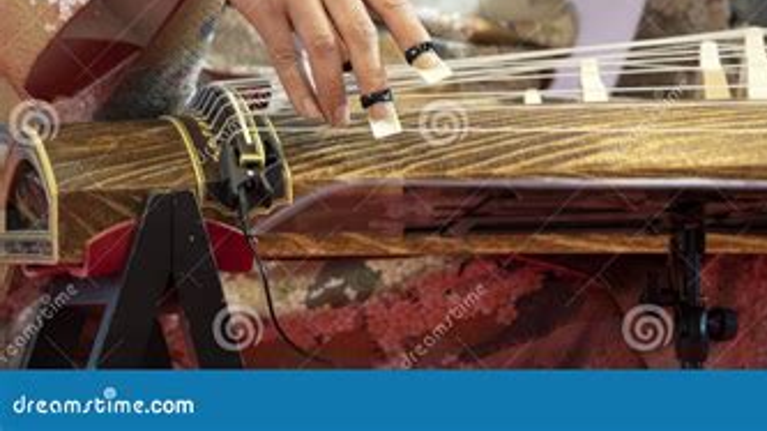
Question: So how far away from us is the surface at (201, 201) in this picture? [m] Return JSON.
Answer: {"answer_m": 1.92}

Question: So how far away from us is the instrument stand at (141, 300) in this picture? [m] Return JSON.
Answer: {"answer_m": 1.87}

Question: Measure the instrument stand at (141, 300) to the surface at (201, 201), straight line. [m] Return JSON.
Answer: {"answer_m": 0.07}

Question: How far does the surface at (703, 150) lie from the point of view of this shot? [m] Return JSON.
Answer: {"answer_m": 1.94}

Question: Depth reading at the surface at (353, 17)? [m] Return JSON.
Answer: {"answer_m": 1.94}

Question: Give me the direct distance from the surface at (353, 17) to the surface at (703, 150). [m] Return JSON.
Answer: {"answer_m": 0.22}

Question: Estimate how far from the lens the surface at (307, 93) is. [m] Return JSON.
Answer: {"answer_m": 1.98}

